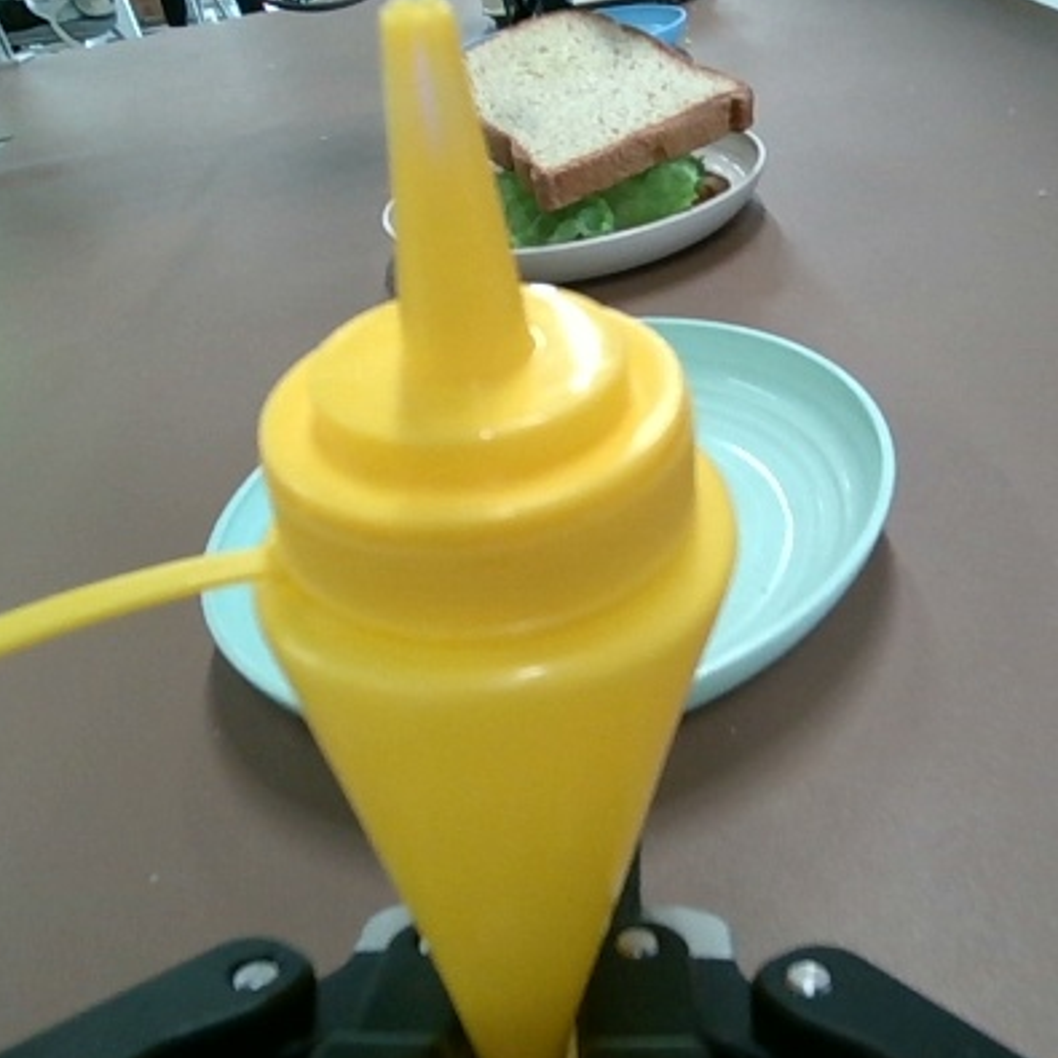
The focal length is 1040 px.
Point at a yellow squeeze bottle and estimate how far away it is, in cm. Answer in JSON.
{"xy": [491, 587], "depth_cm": 7.8}
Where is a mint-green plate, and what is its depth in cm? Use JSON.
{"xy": [796, 435], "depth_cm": 32.7}
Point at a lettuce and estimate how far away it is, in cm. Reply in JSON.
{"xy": [665, 191], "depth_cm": 48.8}
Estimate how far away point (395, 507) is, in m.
0.076
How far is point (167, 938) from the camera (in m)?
0.223
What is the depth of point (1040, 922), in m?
0.196
